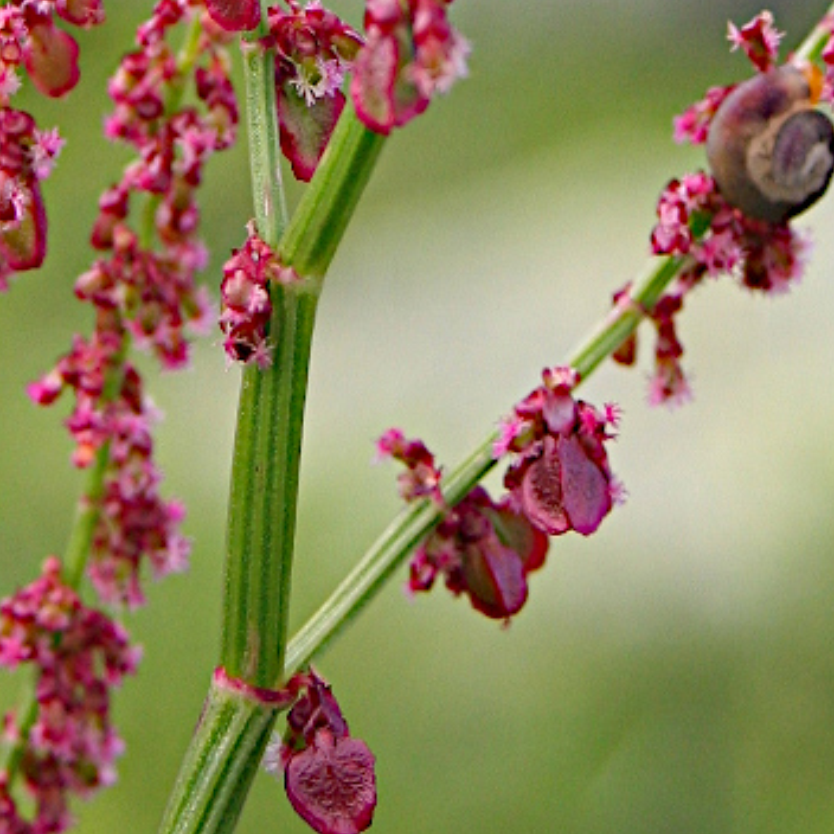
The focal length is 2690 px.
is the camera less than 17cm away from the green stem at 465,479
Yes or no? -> yes
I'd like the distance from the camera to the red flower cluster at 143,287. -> 11.3cm
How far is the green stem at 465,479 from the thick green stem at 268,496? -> 0.8cm
